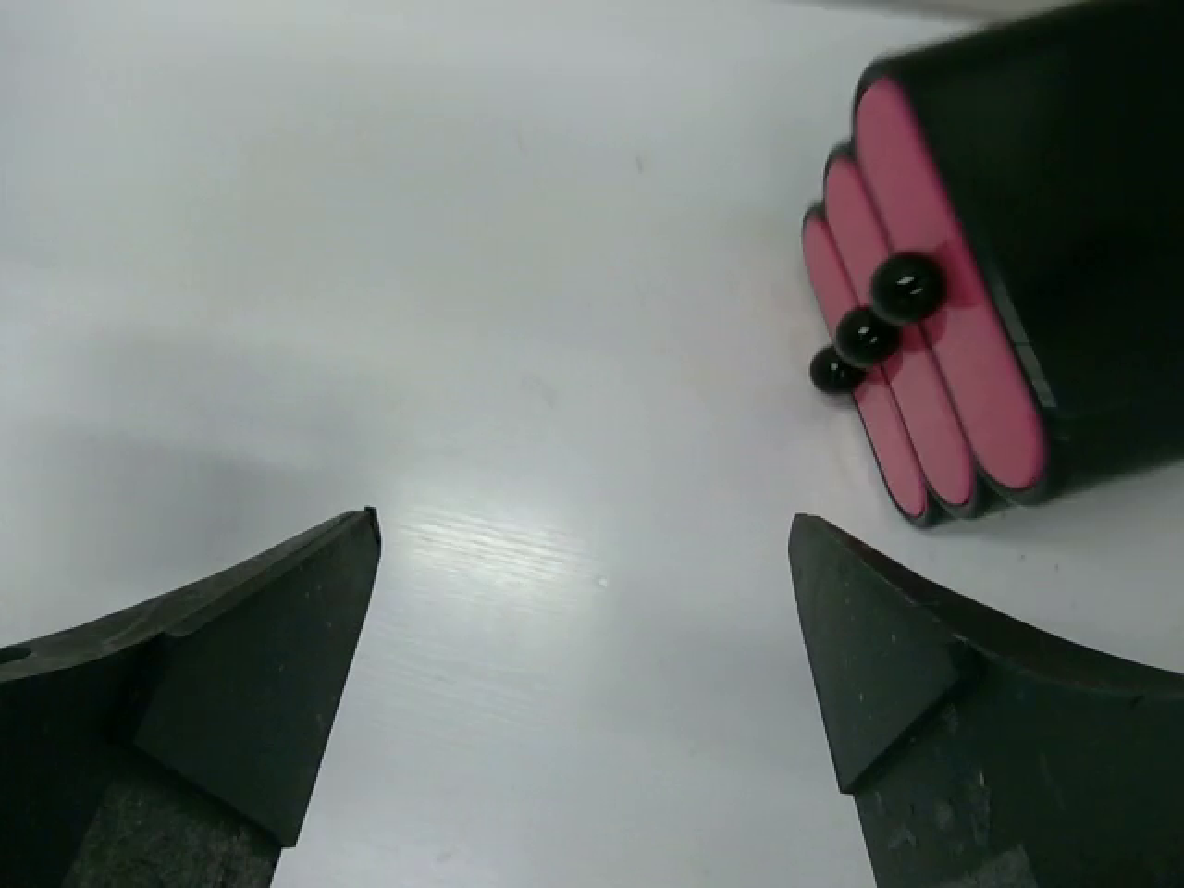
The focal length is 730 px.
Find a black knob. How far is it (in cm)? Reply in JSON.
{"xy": [907, 282], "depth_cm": 30.0}
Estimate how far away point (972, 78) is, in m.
0.300
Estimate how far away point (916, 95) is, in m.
0.301
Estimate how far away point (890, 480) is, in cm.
42.6
